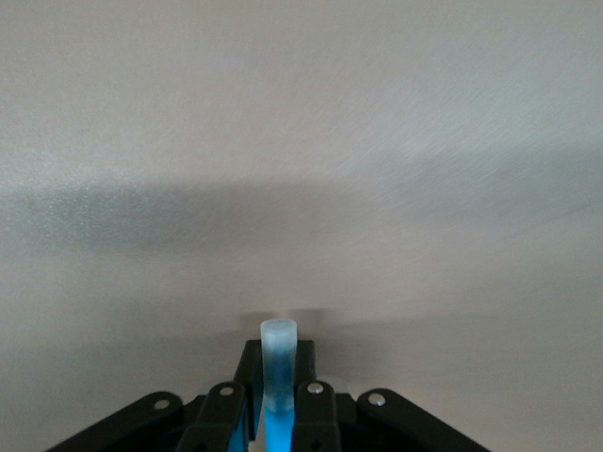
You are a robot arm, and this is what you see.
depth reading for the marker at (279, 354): 148 millimeters
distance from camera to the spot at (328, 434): 88 millimeters
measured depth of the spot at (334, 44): 156 millimeters
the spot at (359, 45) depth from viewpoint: 157 millimeters
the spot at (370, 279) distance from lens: 169 millimeters
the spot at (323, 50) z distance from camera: 157 millimeters
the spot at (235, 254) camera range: 167 millimeters
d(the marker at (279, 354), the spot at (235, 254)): 49 millimeters
